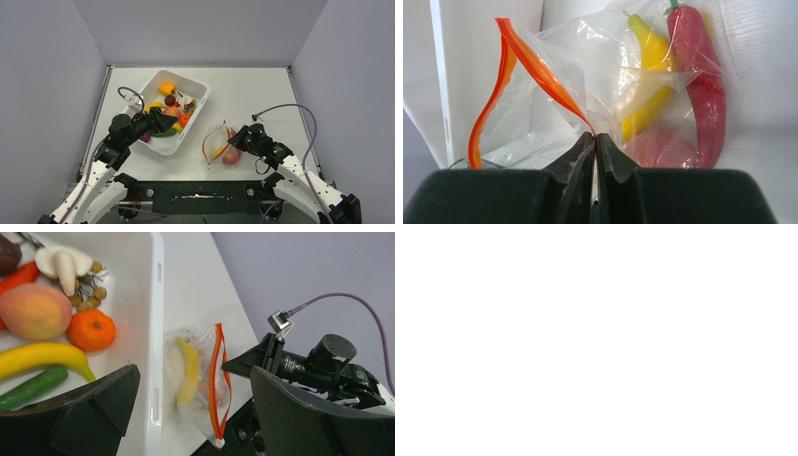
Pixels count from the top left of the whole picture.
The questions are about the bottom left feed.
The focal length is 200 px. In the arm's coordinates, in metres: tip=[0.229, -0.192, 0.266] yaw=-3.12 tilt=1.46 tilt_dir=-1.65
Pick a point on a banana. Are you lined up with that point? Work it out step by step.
Banana: at (42, 356)
Where the gripper would land if it went straight down: (86, 417)
Offset right in the image ≈ -0.085 m
Offset up in the image ≈ 0.063 m
Image right, in the arm's axes = (cos(yaw), sin(yaw)) = (cos(-3.12), sin(-3.12)) = (-1.000, -0.022)
Image up, in the arm's axes = (-sin(yaw), cos(yaw)) = (0.022, -1.000)
Move = offset right × image right + offset up × image up = -0.085 × (-1.000, -0.022) + 0.063 × (0.022, -1.000) = (0.086, -0.061) m
New position = tip + move = (0.229, -0.192) + (0.086, -0.061) = (0.315, -0.253) m
Distance to move = √(0.086² + (-0.061)²) = 0.105 m
Lined up (within 0.02 m)? 0.105 ≥ 0.02, so no
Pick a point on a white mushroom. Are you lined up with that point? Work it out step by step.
White mushroom: at (63, 262)
Where the gripper would land if it went straight down: (86, 417)
Offset right in the image ≈ -0.111 m
Offset up in the image ≈ 0.201 m
Image right, in the arm's axes = (cos(yaw), sin(yaw)) = (cos(-3.12), sin(-3.12)) = (-1.000, -0.022)
Image up, in the arm's axes = (-sin(yaw), cos(yaw)) = (0.022, -1.000)
Move = offset right × image right + offset up × image up = -0.111 × (-1.000, -0.022) + 0.201 × (0.022, -1.000) = (0.115, -0.199) m
New position = tip + move = (0.229, -0.192) + (0.115, -0.199) = (0.344, -0.391) m
Distance to move = √(0.115² + (-0.199)²) = 0.230 m
Lined up (within 0.02 m)? 0.230 ≥ 0.02, so no
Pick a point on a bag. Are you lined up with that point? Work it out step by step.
Bag: at (195, 367)
Where the gripper would land if it went straight down: (86, 417)
Offset right in the image ≈ 0.198 m
Offset up in the image ≈ 0.138 m
Image right, in the arm's axes = (cos(yaw), sin(yaw)) = (cos(-3.12), sin(-3.12)) = (-1.000, -0.022)
Image up, in the arm's axes = (-sin(yaw), cos(yaw)) = (0.022, -1.000)
Move = offset right × image right + offset up × image up = 0.198 × (-1.000, -0.022) + 0.138 × (0.022, -1.000) = (-0.195, -0.142) m
New position = tip + move = (0.229, -0.192) + (-0.195, -0.142) = (0.034, -0.334) m
Distance to move = √((-0.195)² + (-0.142)²) = 0.241 m
Lined up (within 0.02 m)? 0.241 ≥ 0.02, so no
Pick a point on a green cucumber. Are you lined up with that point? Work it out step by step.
Green cucumber: at (33, 383)
Where the gripper would land if it went straight down: (86, 417)
Offset right in the image ≈ -0.080 m
Offset up in the image ≈ 0.028 m
Image right, in the arm's axes = (cos(yaw), sin(yaw)) = (cos(-3.12), sin(-3.12)) = (-1.000, -0.022)
Image up, in the arm's axes = (-sin(yaw), cos(yaw)) = (0.022, -1.000)
Move = offset right × image right + offset up × image up = -0.080 × (-1.000, -0.022) + 0.028 × (0.022, -1.000) = (0.081, -0.026) m
New position = tip + move = (0.229, -0.192) + (0.081, -0.026) = (0.310, -0.218) m
Distance to move = √(0.081² + (-0.026)²) = 0.085 m
Lined up (within 0.02 m)? 0.085 ≥ 0.02, so no
